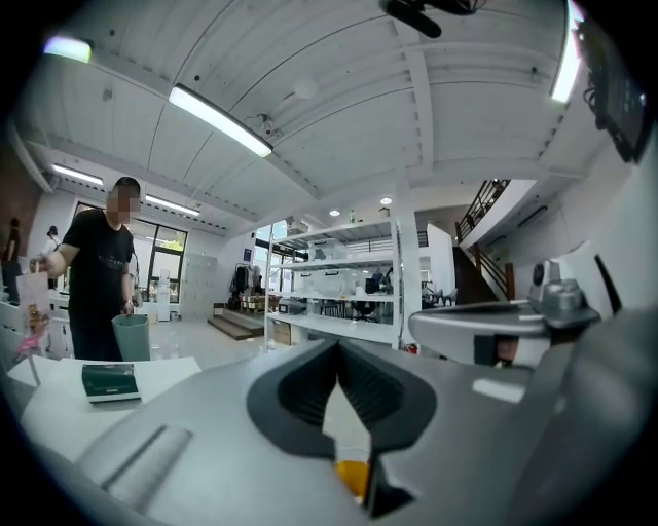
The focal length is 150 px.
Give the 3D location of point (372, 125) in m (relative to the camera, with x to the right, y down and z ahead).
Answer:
(0.451, -1.542, 1.380)

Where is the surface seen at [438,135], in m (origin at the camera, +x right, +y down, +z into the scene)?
(1.277, -1.542, 1.330)

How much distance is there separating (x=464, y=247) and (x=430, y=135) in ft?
20.280

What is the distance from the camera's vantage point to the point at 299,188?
2363mm

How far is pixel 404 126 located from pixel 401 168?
0.750 metres

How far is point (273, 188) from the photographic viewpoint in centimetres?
259.0

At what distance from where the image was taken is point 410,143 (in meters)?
1.551

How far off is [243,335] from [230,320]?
1060mm

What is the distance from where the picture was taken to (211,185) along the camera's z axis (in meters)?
2.241

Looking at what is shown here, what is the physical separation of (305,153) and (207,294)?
422.0 centimetres

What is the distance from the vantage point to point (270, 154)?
174.3 centimetres

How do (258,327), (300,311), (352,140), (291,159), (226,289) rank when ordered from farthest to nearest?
(226,289) → (258,327) → (300,311) → (291,159) → (352,140)

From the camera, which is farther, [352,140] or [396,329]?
[352,140]

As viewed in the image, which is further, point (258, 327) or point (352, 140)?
point (258, 327)

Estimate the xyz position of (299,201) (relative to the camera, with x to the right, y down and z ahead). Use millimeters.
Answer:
(-636, -1174, 2845)

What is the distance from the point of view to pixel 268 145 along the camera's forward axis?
1312mm

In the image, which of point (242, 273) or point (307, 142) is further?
point (242, 273)

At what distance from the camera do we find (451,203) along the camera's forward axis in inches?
251.07

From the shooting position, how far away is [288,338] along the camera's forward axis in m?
2.072

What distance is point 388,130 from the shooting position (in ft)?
4.667

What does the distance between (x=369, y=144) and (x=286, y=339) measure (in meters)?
2.912

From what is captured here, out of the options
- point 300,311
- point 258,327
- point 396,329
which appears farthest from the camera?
point 258,327

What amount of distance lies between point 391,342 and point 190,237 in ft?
17.199
